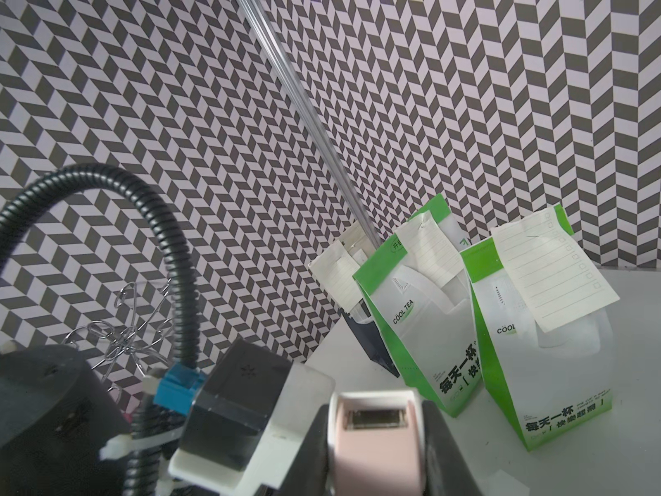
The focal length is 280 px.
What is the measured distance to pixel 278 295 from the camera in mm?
729

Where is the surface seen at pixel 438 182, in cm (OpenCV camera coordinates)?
(24.0, -13.4, 59.0)

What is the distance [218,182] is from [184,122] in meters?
0.12

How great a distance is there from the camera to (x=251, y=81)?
0.66 metres

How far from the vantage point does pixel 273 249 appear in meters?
0.72

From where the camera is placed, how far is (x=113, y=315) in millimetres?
555

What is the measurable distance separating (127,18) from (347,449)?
718mm

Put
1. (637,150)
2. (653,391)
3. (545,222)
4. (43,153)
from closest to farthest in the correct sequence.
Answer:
(545,222), (653,391), (637,150), (43,153)

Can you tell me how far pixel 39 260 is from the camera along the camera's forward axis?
50.1 cm

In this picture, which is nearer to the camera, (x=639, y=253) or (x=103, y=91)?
(x=639, y=253)

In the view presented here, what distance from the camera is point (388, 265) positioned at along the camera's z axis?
0.38 meters

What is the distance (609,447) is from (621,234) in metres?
0.31

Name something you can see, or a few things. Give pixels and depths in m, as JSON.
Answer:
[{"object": "pinkish-white stapler", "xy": [374, 451], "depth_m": 0.072}, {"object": "receipt", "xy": [554, 265], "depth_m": 0.247}]

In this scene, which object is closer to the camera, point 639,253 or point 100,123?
point 639,253

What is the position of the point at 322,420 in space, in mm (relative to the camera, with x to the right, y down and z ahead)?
(-2, 48, 81)

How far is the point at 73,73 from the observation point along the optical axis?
50.5 cm

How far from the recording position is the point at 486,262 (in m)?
0.27

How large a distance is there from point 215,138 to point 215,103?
6.7 centimetres
